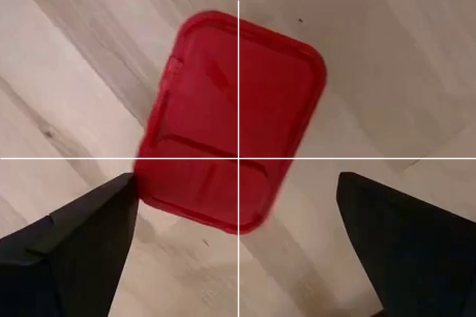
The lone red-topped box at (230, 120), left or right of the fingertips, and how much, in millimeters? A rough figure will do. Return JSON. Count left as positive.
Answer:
{"left_mm": 2}
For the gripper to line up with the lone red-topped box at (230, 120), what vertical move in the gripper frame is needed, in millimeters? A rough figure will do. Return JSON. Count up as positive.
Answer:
{"up_mm": 25}
